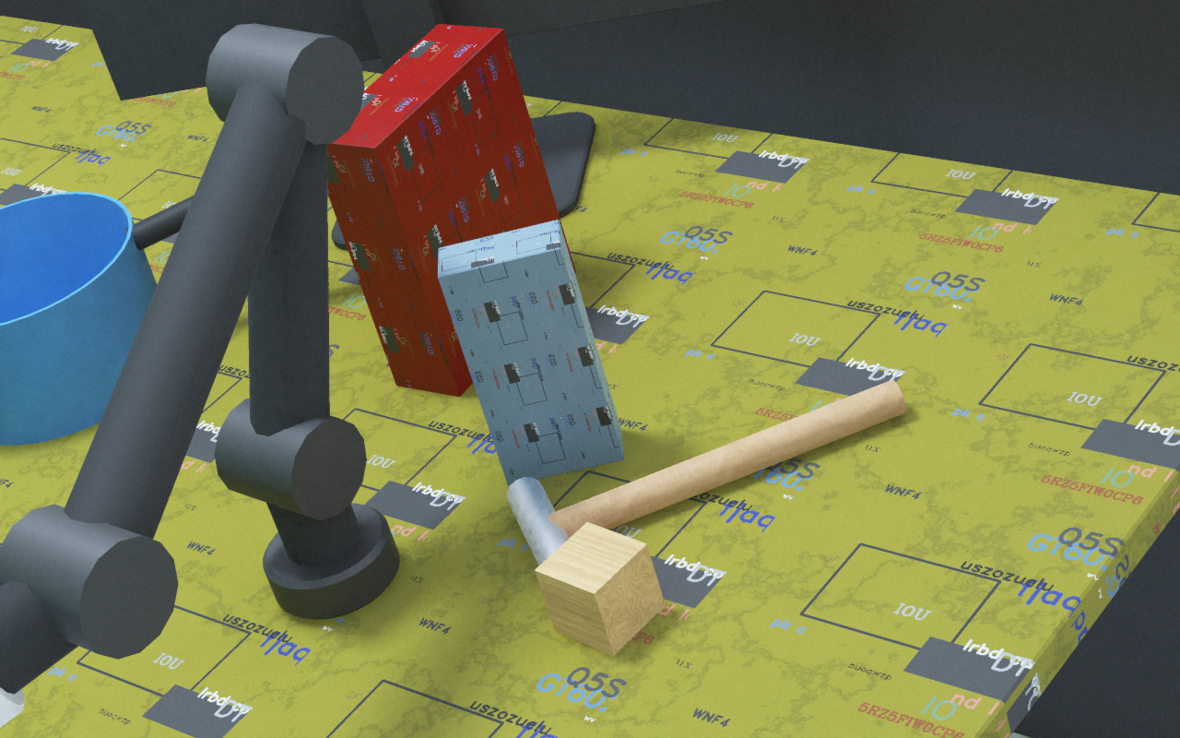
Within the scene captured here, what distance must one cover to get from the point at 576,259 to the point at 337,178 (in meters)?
0.272

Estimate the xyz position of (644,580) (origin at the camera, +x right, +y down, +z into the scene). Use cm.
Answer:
(3.6, 13.8, 162.4)

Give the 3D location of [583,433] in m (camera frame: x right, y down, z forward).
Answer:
(-0.005, 0.046, 1.774)

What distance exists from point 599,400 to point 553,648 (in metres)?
0.203

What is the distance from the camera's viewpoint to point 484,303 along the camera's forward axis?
5.608 ft

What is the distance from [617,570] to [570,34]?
846 millimetres

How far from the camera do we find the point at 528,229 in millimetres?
1717

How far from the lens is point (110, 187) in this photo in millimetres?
2340

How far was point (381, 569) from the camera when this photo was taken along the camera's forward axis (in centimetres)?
172.1

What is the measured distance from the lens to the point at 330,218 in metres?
2.187

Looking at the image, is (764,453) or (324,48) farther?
(764,453)

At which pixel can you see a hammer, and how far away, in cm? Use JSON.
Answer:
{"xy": [698, 470], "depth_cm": 171.9}

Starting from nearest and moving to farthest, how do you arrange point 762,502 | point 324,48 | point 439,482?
point 324,48, point 762,502, point 439,482

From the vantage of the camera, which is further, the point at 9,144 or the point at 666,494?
the point at 9,144

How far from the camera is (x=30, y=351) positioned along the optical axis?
1.954 metres

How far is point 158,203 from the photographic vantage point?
7.512 feet

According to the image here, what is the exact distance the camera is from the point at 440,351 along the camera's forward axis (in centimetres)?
188.5

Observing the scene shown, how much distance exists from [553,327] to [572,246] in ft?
1.089
